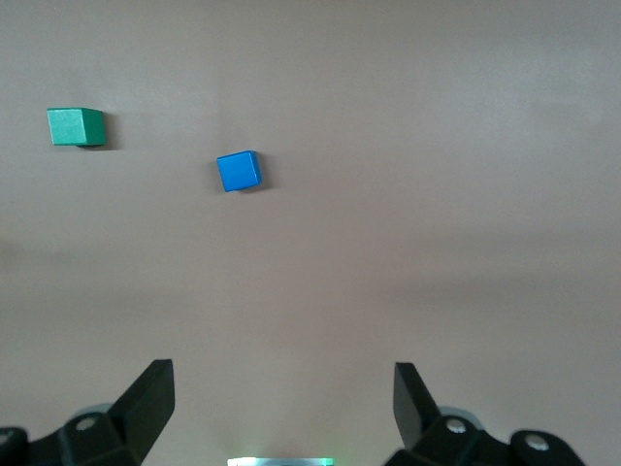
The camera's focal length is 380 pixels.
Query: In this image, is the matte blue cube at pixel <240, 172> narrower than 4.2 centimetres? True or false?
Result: False
